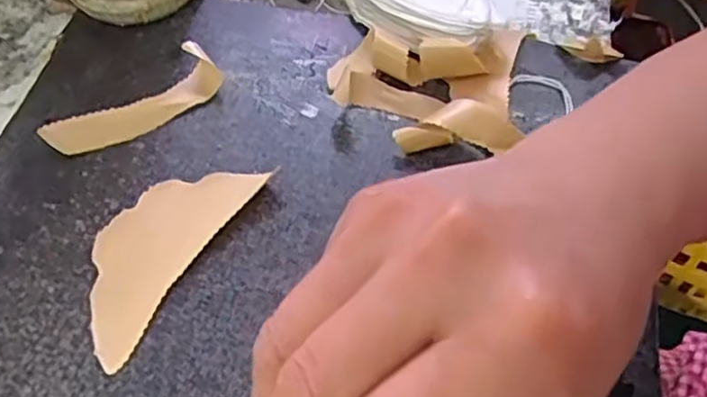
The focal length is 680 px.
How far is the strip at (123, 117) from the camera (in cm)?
43.7
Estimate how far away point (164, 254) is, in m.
0.379
